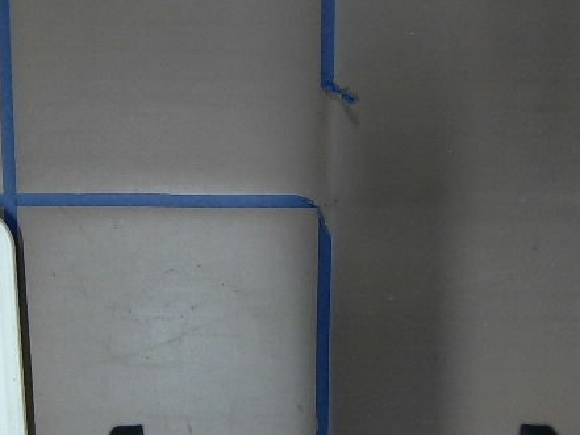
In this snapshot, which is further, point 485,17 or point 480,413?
point 480,413

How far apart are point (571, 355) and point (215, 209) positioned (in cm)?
29.9

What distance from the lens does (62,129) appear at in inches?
18.16

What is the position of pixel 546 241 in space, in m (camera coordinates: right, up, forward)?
(0.195, -0.018, 0.465)

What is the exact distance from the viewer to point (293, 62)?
45.3 centimetres

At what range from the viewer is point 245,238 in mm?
468

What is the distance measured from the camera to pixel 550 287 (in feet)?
1.538

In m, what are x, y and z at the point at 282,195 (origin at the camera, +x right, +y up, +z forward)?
(-0.006, 0.017, 0.464)

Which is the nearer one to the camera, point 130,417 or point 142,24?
point 142,24

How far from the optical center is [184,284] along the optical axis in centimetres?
47.3

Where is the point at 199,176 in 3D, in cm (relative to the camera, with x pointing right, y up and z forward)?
(-6.9, 3.1, 46.3)

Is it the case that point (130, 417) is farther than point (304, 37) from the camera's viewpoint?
Yes

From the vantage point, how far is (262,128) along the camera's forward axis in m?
0.459

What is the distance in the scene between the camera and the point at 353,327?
47.4 centimetres

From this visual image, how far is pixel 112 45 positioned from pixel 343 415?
0.336 meters

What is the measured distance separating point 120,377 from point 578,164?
0.388 metres

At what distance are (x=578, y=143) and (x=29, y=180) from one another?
415mm

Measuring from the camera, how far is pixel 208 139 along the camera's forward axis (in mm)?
460

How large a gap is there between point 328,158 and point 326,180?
17 millimetres

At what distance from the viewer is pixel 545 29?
0.447 m

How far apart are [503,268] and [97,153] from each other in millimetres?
321
